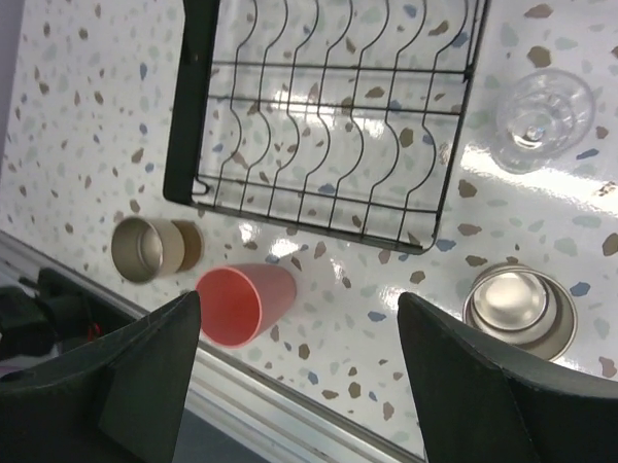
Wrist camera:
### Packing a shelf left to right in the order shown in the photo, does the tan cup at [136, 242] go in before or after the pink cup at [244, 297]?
before

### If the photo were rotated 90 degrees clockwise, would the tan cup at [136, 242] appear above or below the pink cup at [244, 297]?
above

